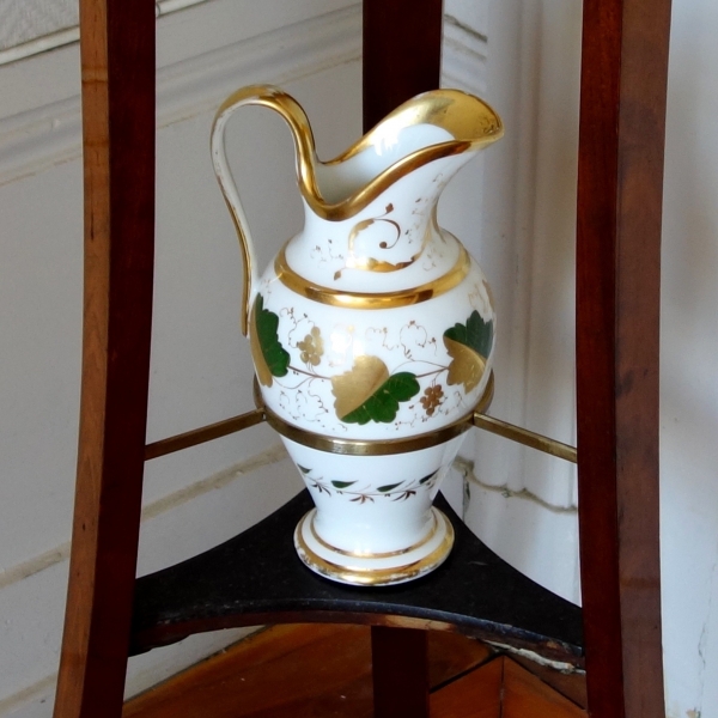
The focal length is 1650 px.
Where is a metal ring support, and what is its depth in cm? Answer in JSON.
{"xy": [360, 448], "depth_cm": 98.2}
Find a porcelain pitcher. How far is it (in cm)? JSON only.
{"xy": [370, 330], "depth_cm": 95.2}
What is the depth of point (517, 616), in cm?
100.5
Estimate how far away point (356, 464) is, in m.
0.993
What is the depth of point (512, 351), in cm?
135.7
